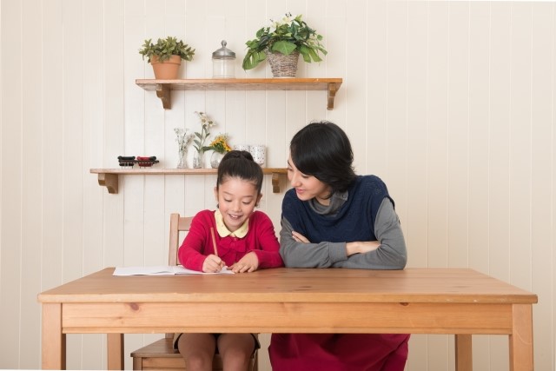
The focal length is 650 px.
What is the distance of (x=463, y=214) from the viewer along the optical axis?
3.33m

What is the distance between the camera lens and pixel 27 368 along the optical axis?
3330 millimetres

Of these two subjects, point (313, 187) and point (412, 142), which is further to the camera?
point (412, 142)

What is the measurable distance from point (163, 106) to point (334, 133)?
1.41 meters

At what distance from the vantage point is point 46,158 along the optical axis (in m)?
3.38

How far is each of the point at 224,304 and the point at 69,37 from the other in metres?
2.34

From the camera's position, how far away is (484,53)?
132 inches

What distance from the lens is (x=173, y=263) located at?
8.19ft

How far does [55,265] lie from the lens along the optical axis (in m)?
3.37

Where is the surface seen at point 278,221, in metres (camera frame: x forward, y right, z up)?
(3.34, 0.00, -0.19)

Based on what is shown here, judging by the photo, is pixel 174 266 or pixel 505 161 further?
pixel 505 161

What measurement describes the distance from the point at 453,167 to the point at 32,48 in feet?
7.43

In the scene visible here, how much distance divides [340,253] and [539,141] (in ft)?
5.81

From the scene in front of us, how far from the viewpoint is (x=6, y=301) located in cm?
337

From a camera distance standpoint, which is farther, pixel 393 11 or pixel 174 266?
pixel 393 11

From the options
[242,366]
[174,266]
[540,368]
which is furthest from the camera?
[540,368]

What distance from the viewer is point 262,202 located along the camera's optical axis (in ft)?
10.9

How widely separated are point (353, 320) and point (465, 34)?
227cm

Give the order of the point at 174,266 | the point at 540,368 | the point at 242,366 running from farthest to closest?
1. the point at 540,368
2. the point at 174,266
3. the point at 242,366

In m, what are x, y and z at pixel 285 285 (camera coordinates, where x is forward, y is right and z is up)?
(1.64, 0.02, -0.25)

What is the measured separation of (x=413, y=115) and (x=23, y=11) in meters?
2.10

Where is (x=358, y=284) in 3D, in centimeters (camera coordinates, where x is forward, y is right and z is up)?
(166, 21, -25)

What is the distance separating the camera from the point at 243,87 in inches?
129
